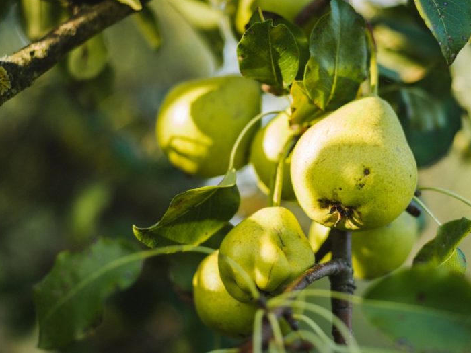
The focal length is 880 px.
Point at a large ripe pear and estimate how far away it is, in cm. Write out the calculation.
Pixel: (354, 167)
Edge pixels: (328, 226), (385, 101)
Size in the image = sqrt((385 - 328)^2 + (226 - 101)^2) = 137 px
True size ≈ 6.8 cm
Depth = focal length * true size / size in the image = 880 * 6.8 / 137 = 43.7 cm
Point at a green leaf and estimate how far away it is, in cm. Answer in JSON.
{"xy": [428, 309], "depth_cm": 37.3}
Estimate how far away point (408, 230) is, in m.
0.536
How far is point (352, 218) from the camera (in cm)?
44.3
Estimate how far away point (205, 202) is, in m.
0.467
